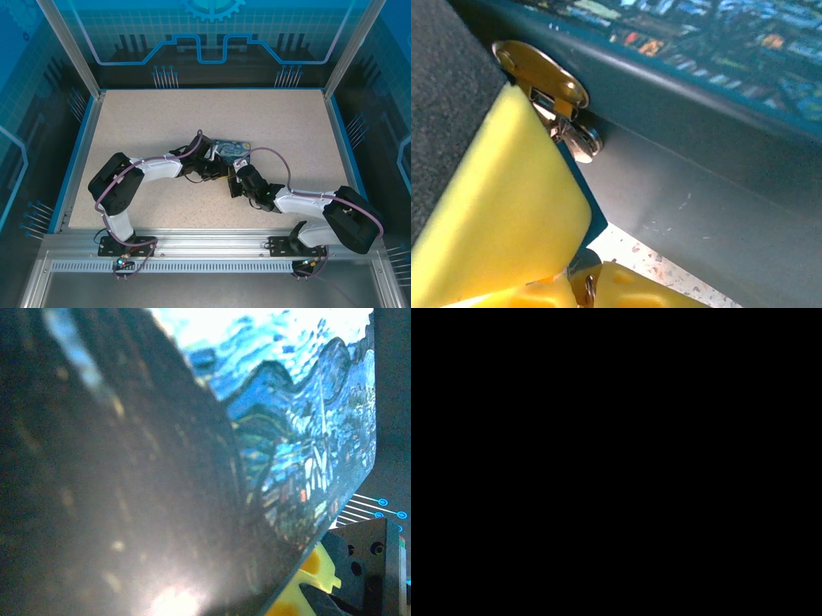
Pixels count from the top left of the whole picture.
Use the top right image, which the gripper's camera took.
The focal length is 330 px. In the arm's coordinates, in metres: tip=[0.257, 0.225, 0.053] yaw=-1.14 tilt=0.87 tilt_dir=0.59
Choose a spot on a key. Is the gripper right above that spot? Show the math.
Key: at (587, 295)
Going straight down, the gripper lands at: (587, 281)
Error right in the image ≈ 0.003 m
Error up in the image ≈ -0.003 m
Image right, in the arm's axes = (cos(yaw), sin(yaw)) = (cos(-1.14), sin(-1.14)) = (0.418, -0.909)
Image up, in the arm's axes = (-sin(yaw), cos(yaw)) = (0.909, 0.418)
Move = error right × image right + error up × image up = 0.003 × (0.418, -0.909) + (-0.003) × (0.909, 0.418) = (-0.001, -0.004) m
Target = tip + move = (0.257, 0.225) + (-0.001, -0.004) = (0.256, 0.221) m
Length of the move = √((-0.001)² + (-0.004)²) = 0.004 m
Lined up (within 0.02 m)? 0.004 < 0.02, so yes
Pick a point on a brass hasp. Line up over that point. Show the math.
Brass hasp: at (539, 81)
Going straight down, the gripper lands at: (587, 281)
Error right in the image ≈ -0.001 m
Error up in the image ≈ 0.038 m
Image right, in the arm's axes = (cos(yaw), sin(yaw)) = (cos(-1.14), sin(-1.14)) = (0.418, -0.909)
Image up, in the arm's axes = (-sin(yaw), cos(yaw)) = (0.909, 0.418)
Move = error right × image right + error up × image up = -0.001 × (0.418, -0.909) + 0.038 × (0.909, 0.418) = (0.034, 0.017) m
Target = tip + move = (0.257, 0.225) + (0.034, 0.017) = (0.291, 0.242) m
Length of the move = √(0.034² + 0.017²) = 0.038 m
Lined up to begin with (within 0.02 m)? 0.038 ≥ 0.02, so no
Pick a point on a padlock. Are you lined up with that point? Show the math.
Padlock: at (580, 139)
Going straight down, the gripper lands at: (587, 281)
Error right in the image ≈ 0.005 m (measured parallel to the ground, though from here the point appears left of the landing spot)
Error up in the image ≈ 0.030 m
Image right, in the arm's axes = (cos(yaw), sin(yaw)) = (cos(-1.14), sin(-1.14)) = (0.418, -0.909)
Image up, in the arm's axes = (-sin(yaw), cos(yaw)) = (0.909, 0.418)
Move = error right × image right + error up × image up = 0.005 × (0.418, -0.909) + 0.030 × (0.909, 0.418) = (0.029, 0.008) m
Target = tip + move = (0.257, 0.225) + (0.029, 0.008) = (0.286, 0.233) m
Length of the move = √(0.029² + 0.008²) = 0.030 m
Lined up (within 0.02 m)? 0.030 ≥ 0.02, so no
